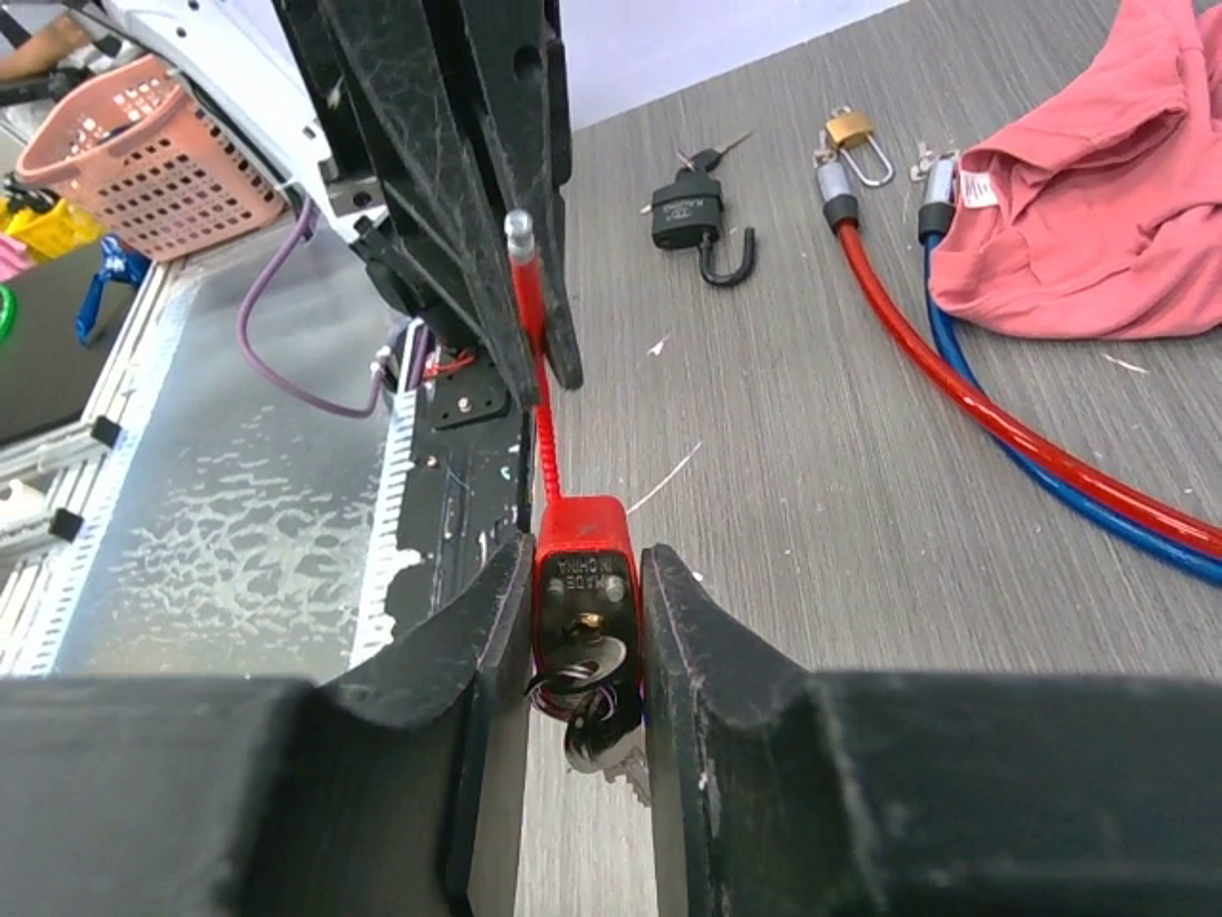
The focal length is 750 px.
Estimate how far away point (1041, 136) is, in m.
0.468
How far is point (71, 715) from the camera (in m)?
0.034
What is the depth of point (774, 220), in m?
0.585
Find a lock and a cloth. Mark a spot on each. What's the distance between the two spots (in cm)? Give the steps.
Lock: pixel (684, 209), depth ≈ 59.3 cm
Cloth: pixel (1083, 234), depth ≈ 45.9 cm
Offset across the image ≈ 24.0 cm
Depth offset = 59.3 − 45.9 = 13.4 cm
Straight-line distance = √(offset across the image² + depth offset²) = √(24.0² + 13.4²) = 27.5 cm
